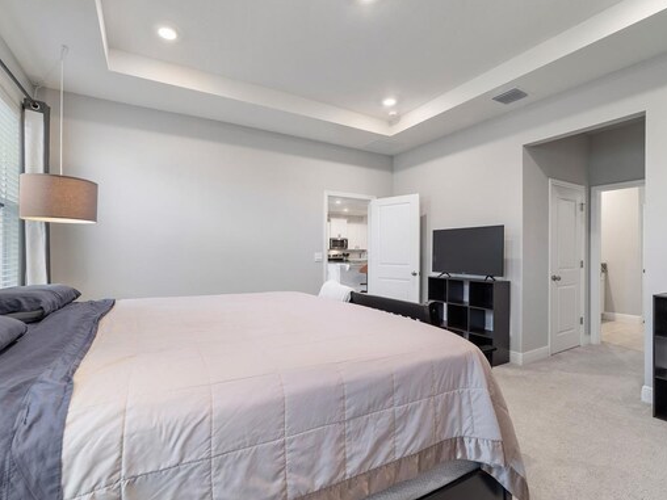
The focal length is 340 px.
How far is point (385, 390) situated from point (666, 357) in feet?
9.75

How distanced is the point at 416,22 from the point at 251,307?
251 centimetres

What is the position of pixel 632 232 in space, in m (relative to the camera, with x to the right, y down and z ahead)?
(5.15, -0.29, 5.95)

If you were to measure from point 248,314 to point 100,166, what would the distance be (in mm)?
2652

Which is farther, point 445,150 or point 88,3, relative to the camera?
point 445,150

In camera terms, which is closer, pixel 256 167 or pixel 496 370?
pixel 496 370

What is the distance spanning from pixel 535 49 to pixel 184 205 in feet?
12.3

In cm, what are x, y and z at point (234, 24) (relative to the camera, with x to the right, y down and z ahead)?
(-79, -178, 266)

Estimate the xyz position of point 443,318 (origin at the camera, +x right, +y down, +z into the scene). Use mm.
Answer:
(1391, 876, 4317)

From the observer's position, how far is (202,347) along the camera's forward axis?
1.25 meters

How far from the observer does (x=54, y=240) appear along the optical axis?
10.5 ft

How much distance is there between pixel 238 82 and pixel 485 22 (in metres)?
2.32

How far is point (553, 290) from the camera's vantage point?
162 inches

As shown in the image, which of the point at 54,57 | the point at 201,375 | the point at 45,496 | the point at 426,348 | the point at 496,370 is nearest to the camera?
the point at 45,496

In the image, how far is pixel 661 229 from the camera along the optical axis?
9.05 feet

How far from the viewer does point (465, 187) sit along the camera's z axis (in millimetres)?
4373

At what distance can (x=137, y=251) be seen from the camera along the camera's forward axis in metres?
3.55

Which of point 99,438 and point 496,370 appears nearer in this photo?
point 99,438

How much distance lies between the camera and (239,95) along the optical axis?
350 centimetres

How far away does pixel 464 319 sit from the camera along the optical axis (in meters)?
4.19

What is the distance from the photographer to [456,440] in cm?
125

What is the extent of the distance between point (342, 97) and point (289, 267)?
7.10 feet

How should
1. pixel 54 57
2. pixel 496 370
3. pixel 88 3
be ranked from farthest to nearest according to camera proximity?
pixel 496 370, pixel 54 57, pixel 88 3
